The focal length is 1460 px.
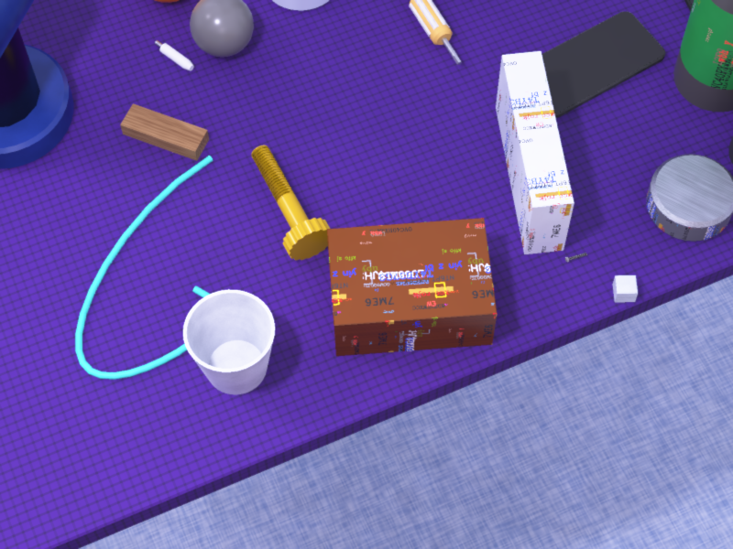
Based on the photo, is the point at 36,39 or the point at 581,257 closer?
the point at 581,257

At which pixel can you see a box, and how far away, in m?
(411, 286), 1.348 m

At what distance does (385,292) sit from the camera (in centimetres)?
134.6

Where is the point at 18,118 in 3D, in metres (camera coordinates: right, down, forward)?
(-0.350, -0.157, 1.474)

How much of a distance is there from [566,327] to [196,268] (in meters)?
0.364

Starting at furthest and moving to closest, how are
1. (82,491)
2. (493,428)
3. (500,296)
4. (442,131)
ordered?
1. (493,428)
2. (442,131)
3. (500,296)
4. (82,491)

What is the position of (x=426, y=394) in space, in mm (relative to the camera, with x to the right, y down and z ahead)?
(56, 113, 1378)

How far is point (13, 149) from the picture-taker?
1465mm

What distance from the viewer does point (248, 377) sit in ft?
4.360

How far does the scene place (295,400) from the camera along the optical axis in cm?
136.8

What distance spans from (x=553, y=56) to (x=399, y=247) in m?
0.317

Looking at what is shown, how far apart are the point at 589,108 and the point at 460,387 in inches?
13.31

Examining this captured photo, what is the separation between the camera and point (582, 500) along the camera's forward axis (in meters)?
2.273

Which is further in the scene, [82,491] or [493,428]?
[493,428]

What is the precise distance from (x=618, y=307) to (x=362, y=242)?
257mm

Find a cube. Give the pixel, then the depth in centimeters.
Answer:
(625, 288), 139.9 centimeters

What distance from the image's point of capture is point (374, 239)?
1372 millimetres

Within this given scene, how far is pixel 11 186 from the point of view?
1.483 meters

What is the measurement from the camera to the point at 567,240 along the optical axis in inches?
56.98
